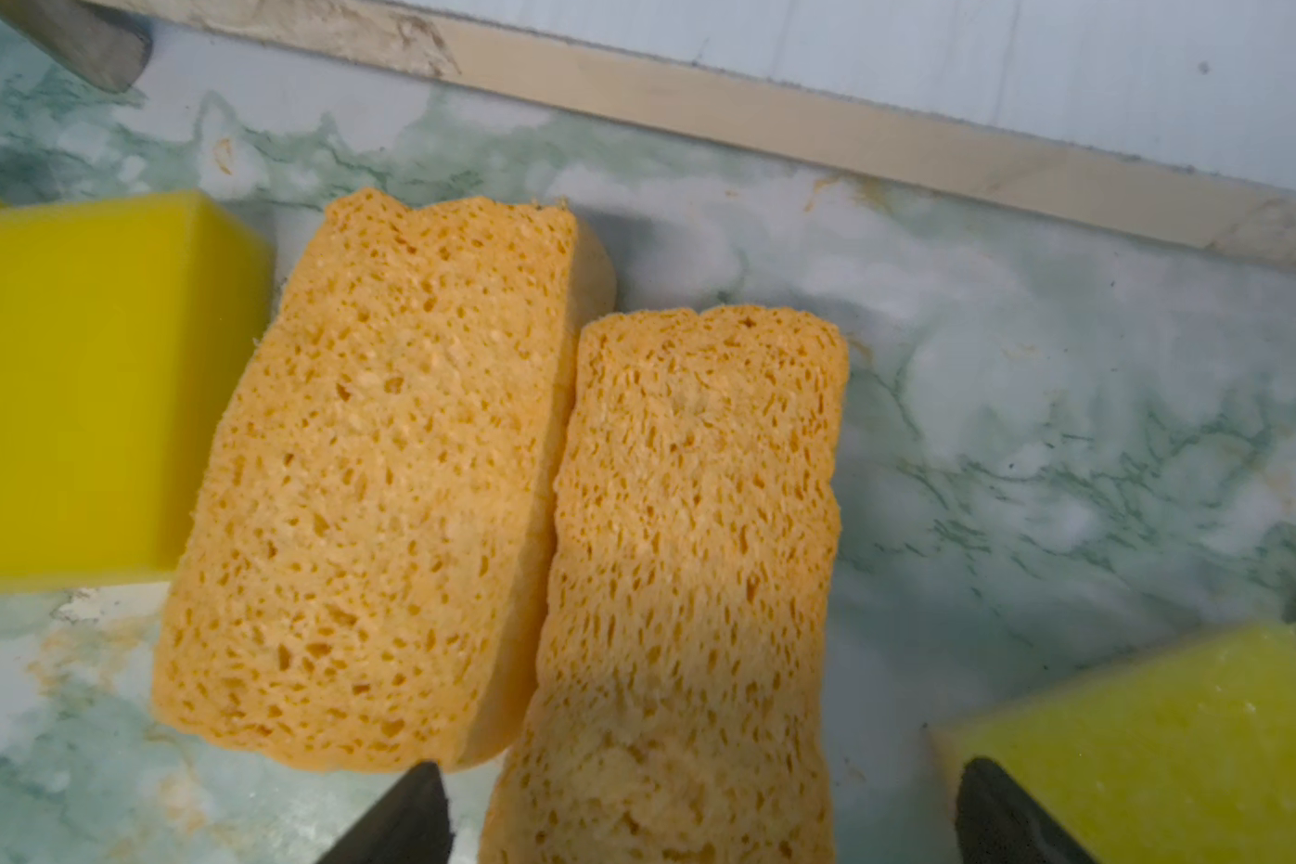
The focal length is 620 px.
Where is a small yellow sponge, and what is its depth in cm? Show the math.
Position in the image: (85, 316)
Opposite edges: (10, 590), (114, 200)
Apparent size = √((114 - 10)² + (590 - 200)²) = 404 px
Physical size ≈ 8.5 cm
Distance from the camera = focal length × physical size / apparent size = 620 × 8.5 / 404 = 13.0 cm
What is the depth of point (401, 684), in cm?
11.5
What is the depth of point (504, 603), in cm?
11.5
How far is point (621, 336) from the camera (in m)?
0.127
